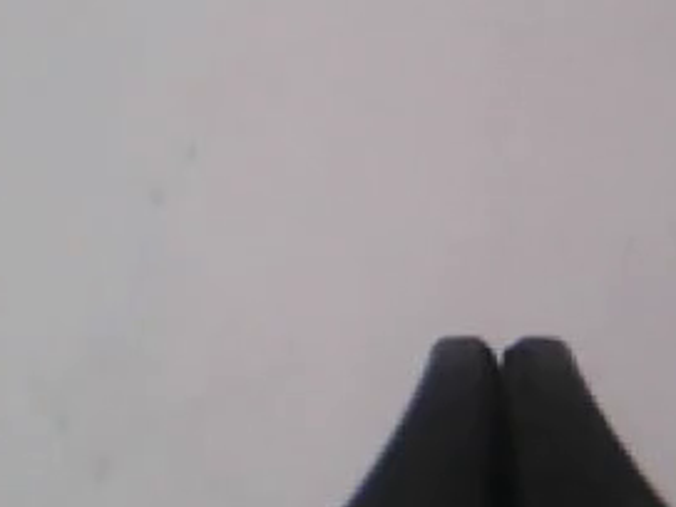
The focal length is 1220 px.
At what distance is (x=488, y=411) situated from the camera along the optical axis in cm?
10.0

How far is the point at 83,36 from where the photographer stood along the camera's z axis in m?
0.366

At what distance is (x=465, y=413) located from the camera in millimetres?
100

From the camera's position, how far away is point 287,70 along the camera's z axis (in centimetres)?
33.7

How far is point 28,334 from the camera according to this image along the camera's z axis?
0.292 m

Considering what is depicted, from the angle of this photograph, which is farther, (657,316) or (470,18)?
(470,18)

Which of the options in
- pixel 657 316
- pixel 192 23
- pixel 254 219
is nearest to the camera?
pixel 657 316

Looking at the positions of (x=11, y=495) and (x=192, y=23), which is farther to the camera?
(x=192, y=23)

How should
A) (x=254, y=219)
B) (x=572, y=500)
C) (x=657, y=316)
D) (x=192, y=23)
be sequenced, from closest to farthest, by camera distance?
1. (x=572, y=500)
2. (x=657, y=316)
3. (x=254, y=219)
4. (x=192, y=23)

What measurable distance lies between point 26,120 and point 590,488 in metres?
0.281

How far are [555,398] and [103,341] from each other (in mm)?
197

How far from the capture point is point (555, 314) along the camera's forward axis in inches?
10.45

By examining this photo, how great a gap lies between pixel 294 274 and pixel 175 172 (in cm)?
5.1

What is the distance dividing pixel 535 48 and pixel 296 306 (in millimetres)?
100

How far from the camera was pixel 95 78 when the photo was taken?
0.351m

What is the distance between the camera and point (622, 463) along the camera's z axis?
0.090 meters

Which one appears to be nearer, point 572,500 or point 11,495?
point 572,500

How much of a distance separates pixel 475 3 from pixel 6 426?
0.165m

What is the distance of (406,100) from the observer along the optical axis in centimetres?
32.0

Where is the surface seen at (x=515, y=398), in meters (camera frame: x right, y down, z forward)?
(0.015, 0.012, 0.102)

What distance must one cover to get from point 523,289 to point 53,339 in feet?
0.347

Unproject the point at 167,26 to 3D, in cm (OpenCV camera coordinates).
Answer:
(-5.0, -6.7, 36.1)

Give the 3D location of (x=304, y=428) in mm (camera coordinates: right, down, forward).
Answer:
(-6, 35, 260)
